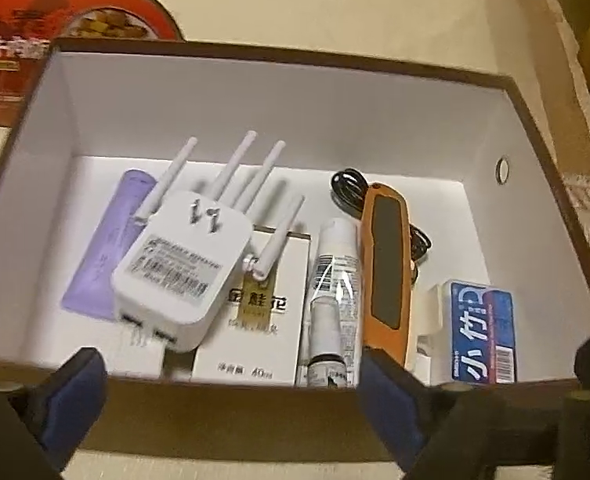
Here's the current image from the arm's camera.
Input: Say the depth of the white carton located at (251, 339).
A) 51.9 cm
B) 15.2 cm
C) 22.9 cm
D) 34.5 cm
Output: D) 34.5 cm
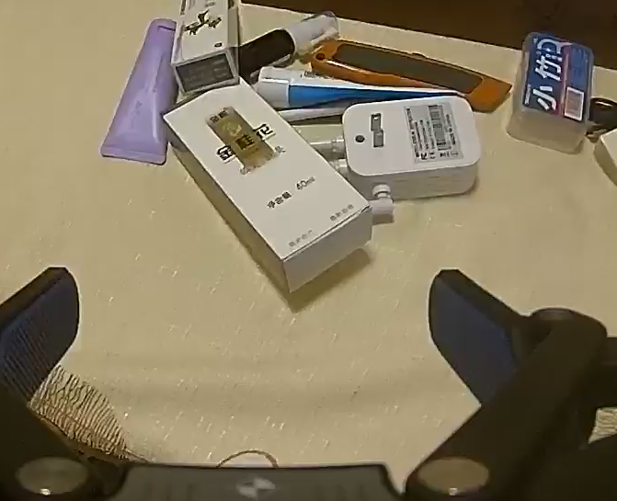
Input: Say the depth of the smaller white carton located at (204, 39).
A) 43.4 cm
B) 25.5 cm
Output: A) 43.4 cm
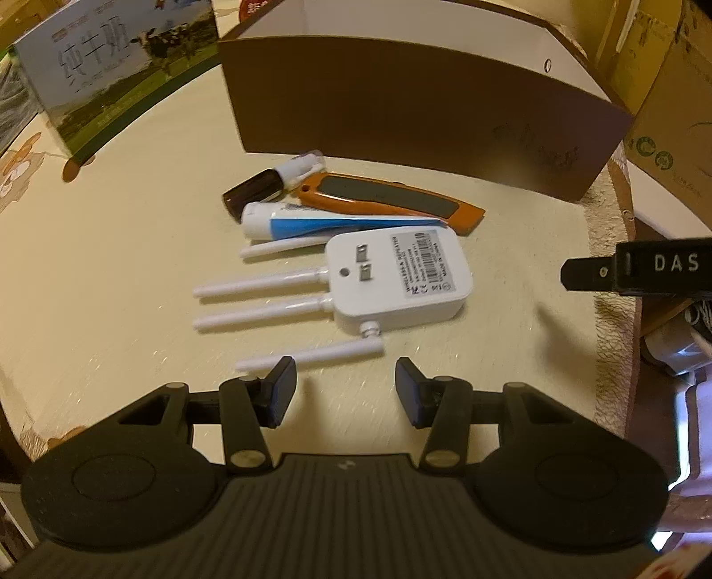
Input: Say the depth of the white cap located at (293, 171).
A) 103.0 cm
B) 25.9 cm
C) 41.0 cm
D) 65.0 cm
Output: B) 25.9 cm
